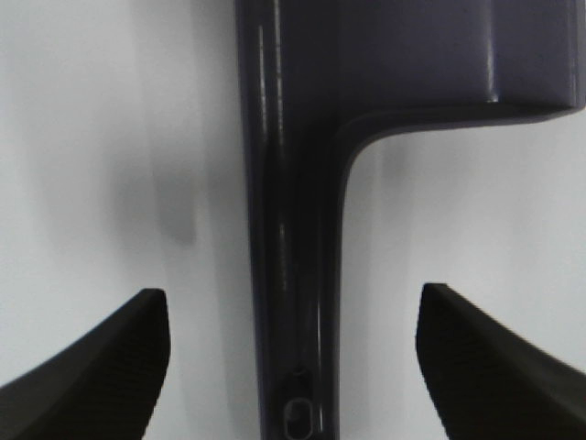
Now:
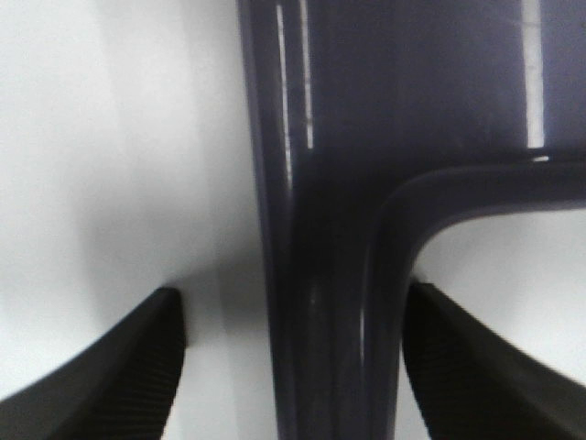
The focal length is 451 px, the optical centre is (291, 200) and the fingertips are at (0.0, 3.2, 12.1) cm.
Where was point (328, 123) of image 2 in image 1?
[292, 77]
